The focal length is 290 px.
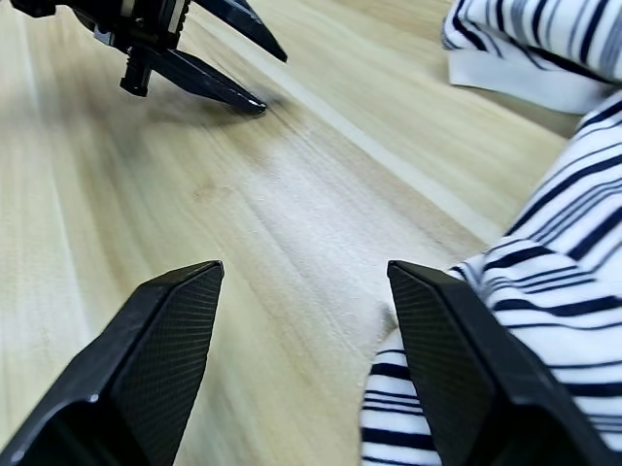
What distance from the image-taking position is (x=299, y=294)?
0.401 ft

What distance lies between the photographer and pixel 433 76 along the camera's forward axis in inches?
7.03

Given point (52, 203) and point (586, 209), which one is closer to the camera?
point (586, 209)

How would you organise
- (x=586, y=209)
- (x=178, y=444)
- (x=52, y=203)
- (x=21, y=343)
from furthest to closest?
(x=52, y=203), (x=21, y=343), (x=586, y=209), (x=178, y=444)

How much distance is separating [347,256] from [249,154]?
89 mm

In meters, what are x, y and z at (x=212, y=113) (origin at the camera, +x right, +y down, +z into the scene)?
(-0.065, -0.090, 0.195)

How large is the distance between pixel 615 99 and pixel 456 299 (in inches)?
5.27

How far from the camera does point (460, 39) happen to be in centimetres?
16.5

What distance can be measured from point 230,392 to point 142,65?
0.196 meters

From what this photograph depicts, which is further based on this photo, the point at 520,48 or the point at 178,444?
the point at 520,48

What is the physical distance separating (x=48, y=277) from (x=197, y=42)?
213 mm

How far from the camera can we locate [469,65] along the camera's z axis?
164 mm

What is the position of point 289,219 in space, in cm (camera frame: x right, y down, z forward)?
(-1.1, -1.5, 14.3)

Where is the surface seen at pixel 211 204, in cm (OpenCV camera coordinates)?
(-5.2, -2.4, 15.5)

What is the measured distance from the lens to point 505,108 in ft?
0.504

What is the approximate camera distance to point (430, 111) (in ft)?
0.538

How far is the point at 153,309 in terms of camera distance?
0.210 ft

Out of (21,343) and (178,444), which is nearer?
(178,444)

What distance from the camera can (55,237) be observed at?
158 millimetres

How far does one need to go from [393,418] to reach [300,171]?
12.0 centimetres

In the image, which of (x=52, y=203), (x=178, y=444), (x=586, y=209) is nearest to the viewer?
(x=178, y=444)

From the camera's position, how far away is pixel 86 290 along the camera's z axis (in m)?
0.138

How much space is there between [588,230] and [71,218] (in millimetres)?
233
